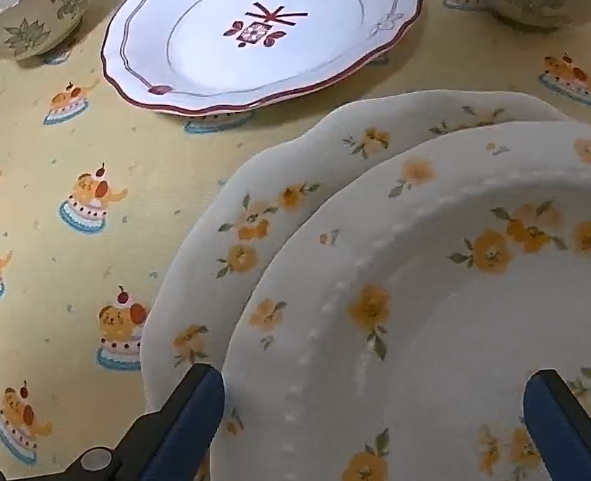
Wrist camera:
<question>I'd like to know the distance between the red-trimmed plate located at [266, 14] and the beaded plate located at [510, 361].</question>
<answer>The 3D distance between the red-trimmed plate located at [266, 14] and the beaded plate located at [510, 361] comes to 22.4 cm.</answer>
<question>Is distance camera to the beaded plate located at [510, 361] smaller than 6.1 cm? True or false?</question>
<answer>False.</answer>
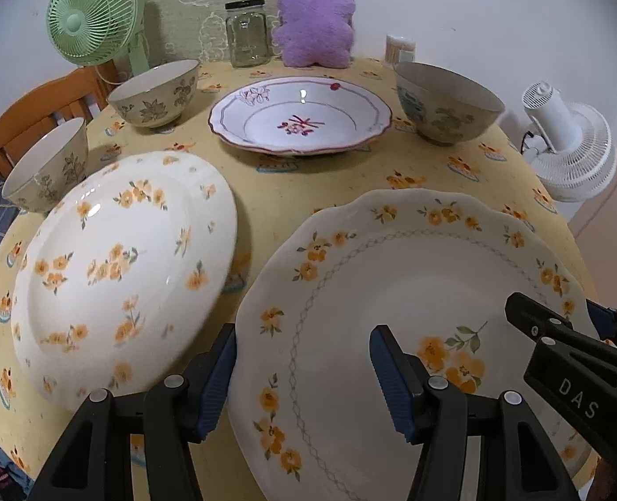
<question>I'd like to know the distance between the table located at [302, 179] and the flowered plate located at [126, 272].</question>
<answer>The 3D distance between the table located at [302, 179] and the flowered plate located at [126, 272] comes to 15.5 cm.</answer>
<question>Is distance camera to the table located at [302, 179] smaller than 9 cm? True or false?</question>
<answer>False.</answer>
